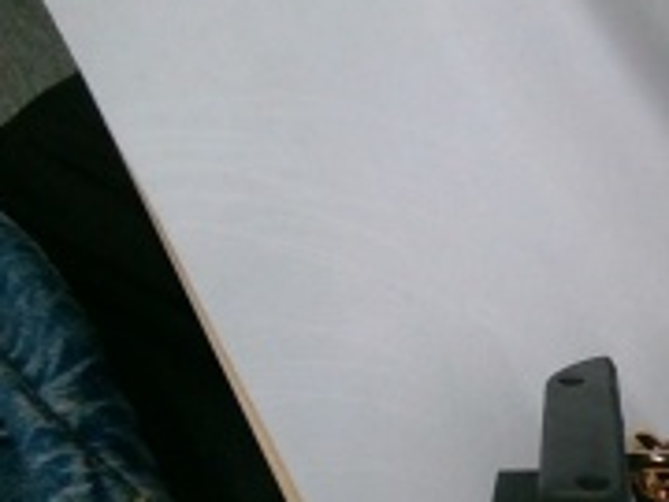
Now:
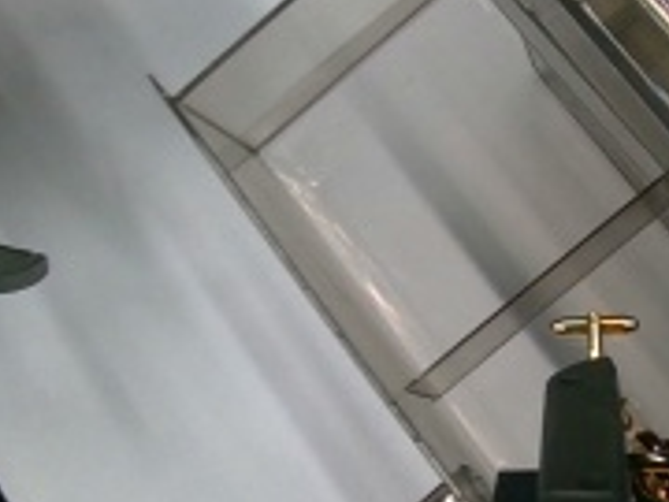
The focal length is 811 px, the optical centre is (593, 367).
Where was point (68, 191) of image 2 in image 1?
out of view
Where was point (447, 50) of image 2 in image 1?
out of view
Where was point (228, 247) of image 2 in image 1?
out of view
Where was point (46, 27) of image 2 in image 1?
out of view
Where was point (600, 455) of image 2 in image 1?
on the gripper
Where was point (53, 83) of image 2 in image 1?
out of view
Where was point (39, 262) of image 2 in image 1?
out of view
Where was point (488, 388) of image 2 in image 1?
out of view
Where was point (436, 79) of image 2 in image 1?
out of view
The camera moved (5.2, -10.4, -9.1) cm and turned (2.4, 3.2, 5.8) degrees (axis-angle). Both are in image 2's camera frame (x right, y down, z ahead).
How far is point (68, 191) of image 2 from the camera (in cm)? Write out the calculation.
Same point in image 1: out of view, so can't triangulate
Depth ~ 26.2 cm
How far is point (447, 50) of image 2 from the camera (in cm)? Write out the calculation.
Same point in image 1: out of view, so can't triangulate
Depth ~ 25.5 cm
